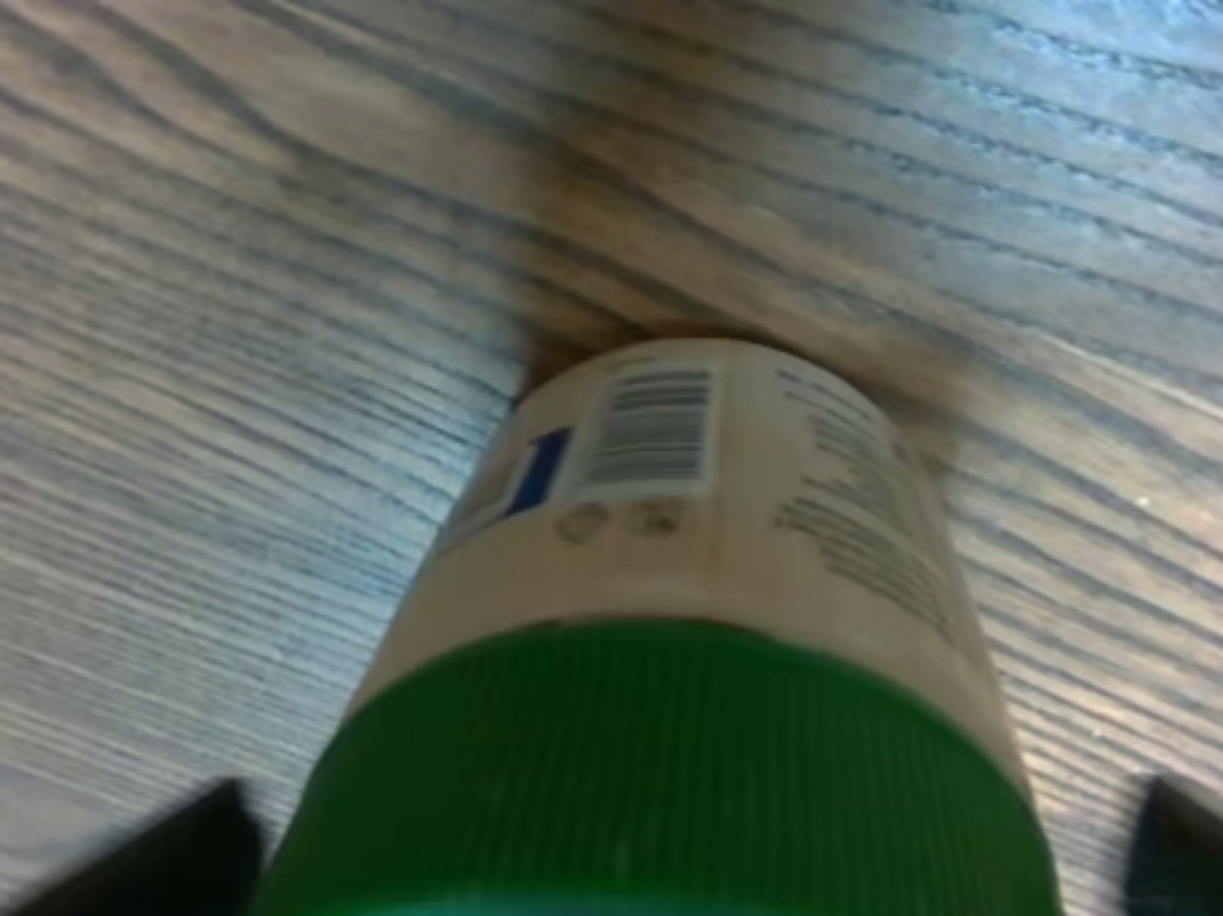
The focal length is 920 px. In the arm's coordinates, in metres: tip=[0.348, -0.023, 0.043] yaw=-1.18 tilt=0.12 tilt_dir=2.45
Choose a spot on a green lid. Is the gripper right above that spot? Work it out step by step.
Green lid: at (649, 815)
Where the gripper would land: (673, 563)
Gap right in the image ~ 0.004 m
Gap up in the image ~ 0.033 m (measured parallel to the ground, though from here the point appears below the landing spot)
Image right, in the arm's axes = (cos(yaw), sin(yaw)) = (cos(-1.18), sin(-1.18)) = (0.381, -0.925)
Image up, in the arm's axes = (-sin(yaw), cos(yaw)) = (0.925, 0.381)
Move = gap right * image right + gap up * image up = 0.004 * (0.381, -0.925) + 0.033 * (0.925, 0.381) = (0.032, 0.009) m
Goal = tip + move = (0.348, -0.023) + (0.032, 0.009) = (0.380, -0.014) m
Distance to move = sqrt(0.032**2 + 0.009**2) = 0.033 m
Lined up (within 0.02 m)? 0.033 >= 0.02, so no
